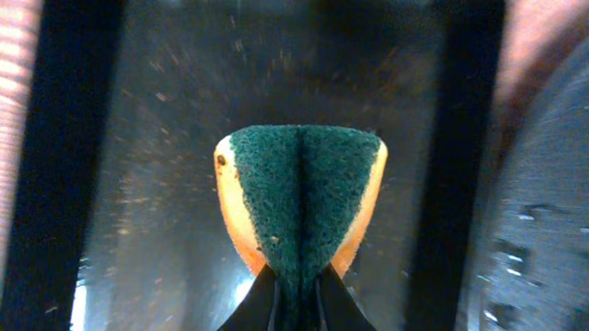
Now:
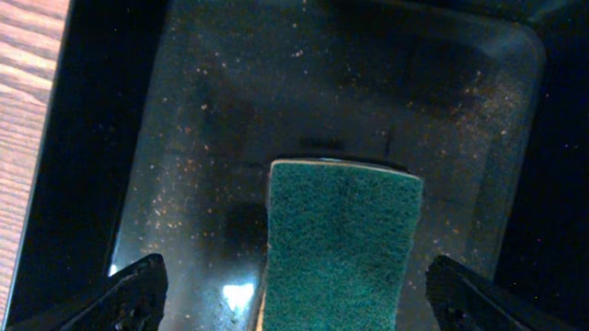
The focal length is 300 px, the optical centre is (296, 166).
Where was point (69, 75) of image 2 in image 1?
[37, 72]
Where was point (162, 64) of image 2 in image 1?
[123, 62]
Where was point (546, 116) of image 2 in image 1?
[450, 78]
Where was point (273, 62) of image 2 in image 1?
[218, 53]
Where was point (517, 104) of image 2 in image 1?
[428, 71]
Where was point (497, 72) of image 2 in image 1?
[409, 45]
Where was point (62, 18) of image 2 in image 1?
[28, 30]
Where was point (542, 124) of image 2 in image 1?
[448, 86]
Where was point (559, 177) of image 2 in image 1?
[458, 127]
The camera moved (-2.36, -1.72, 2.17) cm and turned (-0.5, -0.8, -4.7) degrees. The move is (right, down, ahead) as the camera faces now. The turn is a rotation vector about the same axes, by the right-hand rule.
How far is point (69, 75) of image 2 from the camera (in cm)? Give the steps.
Match in image 1: (37, 72)
Lens distortion: small
With the camera's turn undone = (37, 72) rotated by (0.5, 0.8, 4.7) degrees = (52, 50)
Parallax in y = 50 - 75 = -25 px
Pixels from centre = 50 - 166 = -116 px
Depth = (focal length · move down - pixels from centre · move ahead) / parallax = (300 · (-1.72) - (-116) · 2.17) / (-25) = (-516 - (-251.72)) / (-25) = -264.28 / (-25) = 10.6 cm
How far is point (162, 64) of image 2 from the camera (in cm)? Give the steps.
Match in image 1: (123, 62)
Lens distortion: small
With the camera's turn undone = (123, 62) rotated by (0.5, 0.8, 4.7) degrees = (137, 46)
Parallax in x = 137 - 162 = -25 px
Pixels from centre = 137 - 296 = -159 px
Depth = (focal length · move right - pixels from centre · move ahead) / parallax = (300 · (-2.36) - (-159) · 2.17) / (-25) = (-708 - (-345.03)) / (-25) = -362.97 / (-25) = 14.5 cm
